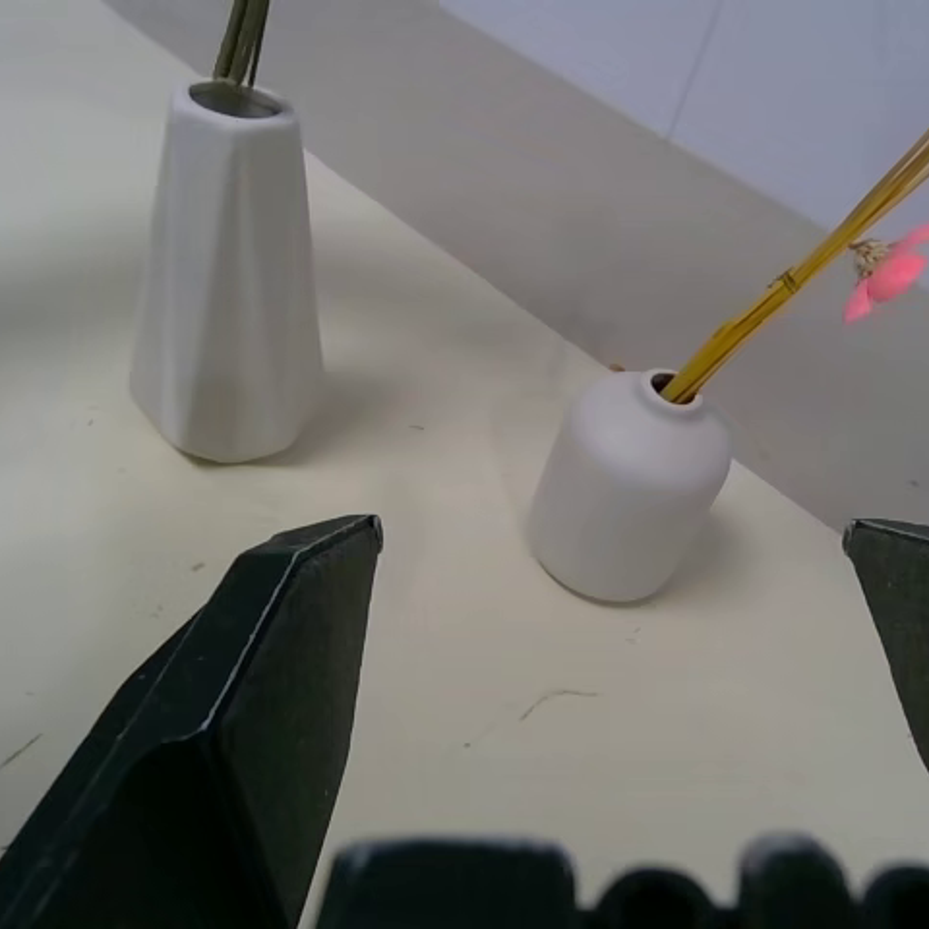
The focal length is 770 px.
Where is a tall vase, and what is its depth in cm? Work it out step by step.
Location: (225, 378)
Endpoints: (215, 461), (266, 93)
Span in the image = √((266 − 215)² + (461 − 93)²) = 372 px
Actual span ≈ 14.6 cm
Depth = focal length × actual span / span in the image = 770 × 14.6 / 372 = 30.2 cm
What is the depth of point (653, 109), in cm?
81.2
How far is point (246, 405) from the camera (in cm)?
30.9
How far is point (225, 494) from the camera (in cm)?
31.8
